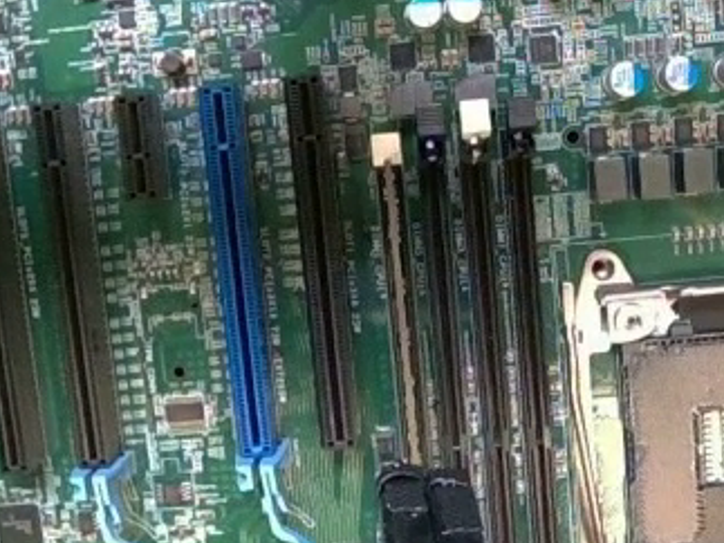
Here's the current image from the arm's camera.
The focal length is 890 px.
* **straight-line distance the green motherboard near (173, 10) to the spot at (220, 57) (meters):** 0.016
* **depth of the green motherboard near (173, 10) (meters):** 0.211
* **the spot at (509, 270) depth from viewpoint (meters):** 0.214
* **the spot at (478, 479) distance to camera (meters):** 0.222
